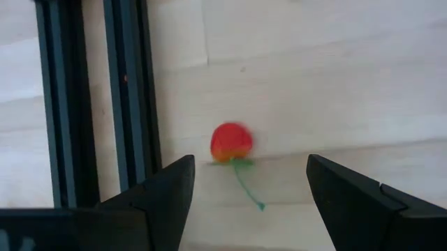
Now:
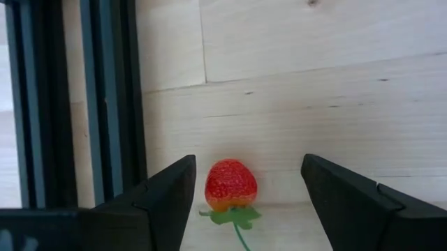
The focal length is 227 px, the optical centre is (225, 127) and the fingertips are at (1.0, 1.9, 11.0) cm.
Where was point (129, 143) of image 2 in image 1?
[147, 115]
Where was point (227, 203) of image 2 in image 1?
[228, 153]
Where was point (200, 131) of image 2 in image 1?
[203, 102]
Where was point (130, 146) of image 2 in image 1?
[148, 117]
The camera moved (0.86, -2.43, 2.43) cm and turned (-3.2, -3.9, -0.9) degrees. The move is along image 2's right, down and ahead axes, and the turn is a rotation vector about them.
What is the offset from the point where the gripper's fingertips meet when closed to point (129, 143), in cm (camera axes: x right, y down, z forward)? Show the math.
Same point in image 1: (147, 115)
Lens distortion: small
With the camera's turn undone = (147, 115) rotated by (3.2, 3.9, 0.9) degrees = (164, 102)
Disparity in y = 102 − 143 = -41 px
Pixels from centre = 102 − 127 = -25 px
Depth = (focal length × move down − pixels from centre × move ahead) ÷ disparity = (227 × (-2.43) − (-25) × 2.43) ÷ (-41) = (-551.61 − (-60.75)) ÷ (-41) = -490.86 ÷ (-41) = 12.0 cm
Right of the camera = (x − centre x) × depth ÷ focal length = (129 − 225) × 12.0 ÷ 227 = -5.1 cm
Down from the camera = (y − centre y) × depth ÷ focal length = (143 − 127) × 12.0 ÷ 227 = 0.8 cm
From the fingertips = (right, down, depth) − fingertips = (-5.1, 0.8, 12.0) − (1.0, 1.9, 11.0) = (-6.1, -1.1, 1.0) cm
Between the fingers? no
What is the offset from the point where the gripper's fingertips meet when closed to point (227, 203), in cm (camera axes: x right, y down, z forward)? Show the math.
Same point in image 1: (228, 153)
Lens distortion: small
With the camera's turn undone = (228, 153) rotated by (3.2, 3.9, 0.9) degrees = (243, 140)
Disparity in y = 140 − 203 = -63 px
Pixels from centre = 140 − 127 = 13 px
Depth = (focal length × move down − pixels from centre × move ahead) ÷ disparity = (227 × (-2.43) − 13 × 2.43) ÷ (-63) = (-551.61 − 31.59) ÷ (-63) = -583.2 ÷ (-63) = 9.3 cm
Right of the camera = (x − centre x) × depth ÷ focal length = (227 − 225) × 9.3 ÷ 227 = 0.1 cm
Down from the camera = (y − centre y) × depth ÷ focal length = (203 − 127) × 9.3 ÷ 227 = 3.1 cm
From the fingertips = (right, down, depth) − fingertips = (0.1, 3.1, 9.3) − (1.0, 1.9, 11.0) = (-0.9, 1.2, -1.7) cm
Between the fingers? yes
